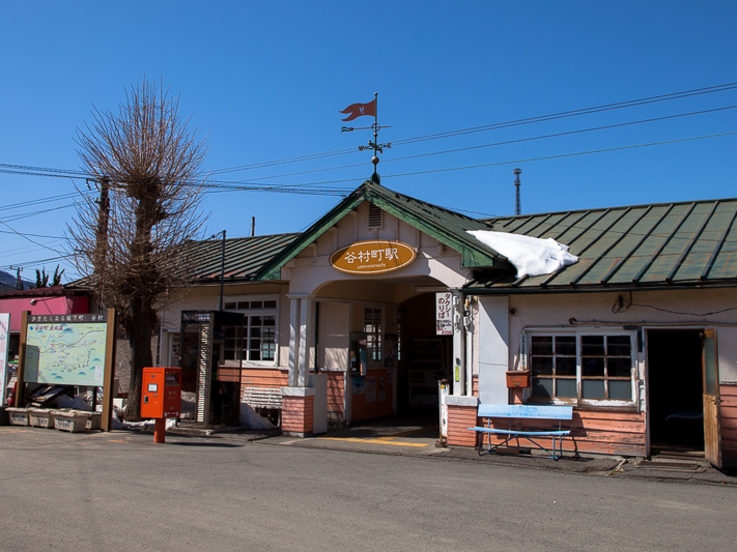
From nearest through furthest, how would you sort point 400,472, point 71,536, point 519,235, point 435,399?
point 71,536, point 400,472, point 519,235, point 435,399

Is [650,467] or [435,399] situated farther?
[435,399]

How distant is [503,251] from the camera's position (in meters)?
12.7

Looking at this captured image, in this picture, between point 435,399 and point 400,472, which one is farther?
point 435,399

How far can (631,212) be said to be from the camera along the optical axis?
14.9 m

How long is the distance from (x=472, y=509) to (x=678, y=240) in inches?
293

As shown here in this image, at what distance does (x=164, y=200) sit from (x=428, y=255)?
6880 mm

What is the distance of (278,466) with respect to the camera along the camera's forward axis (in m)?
10.2

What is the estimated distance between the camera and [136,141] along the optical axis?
52.5ft

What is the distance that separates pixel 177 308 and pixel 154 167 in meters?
3.80

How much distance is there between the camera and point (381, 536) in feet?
20.5

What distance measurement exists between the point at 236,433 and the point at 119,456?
381 centimetres

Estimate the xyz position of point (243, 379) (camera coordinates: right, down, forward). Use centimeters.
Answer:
(-311, 257, 1648)

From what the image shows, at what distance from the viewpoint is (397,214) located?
13.2 metres

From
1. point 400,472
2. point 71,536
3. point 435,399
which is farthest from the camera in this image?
point 435,399

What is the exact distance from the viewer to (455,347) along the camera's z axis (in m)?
12.7

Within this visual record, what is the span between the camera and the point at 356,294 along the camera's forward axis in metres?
15.9

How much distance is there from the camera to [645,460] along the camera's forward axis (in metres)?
10.9

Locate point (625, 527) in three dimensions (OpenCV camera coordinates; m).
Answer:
(2.60, 2.55, 6.79)

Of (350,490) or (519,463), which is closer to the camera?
(350,490)

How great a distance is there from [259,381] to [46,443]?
5.17 metres

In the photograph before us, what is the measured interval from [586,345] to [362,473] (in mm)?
4623

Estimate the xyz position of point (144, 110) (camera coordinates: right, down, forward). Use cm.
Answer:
(-552, -408, 1635)
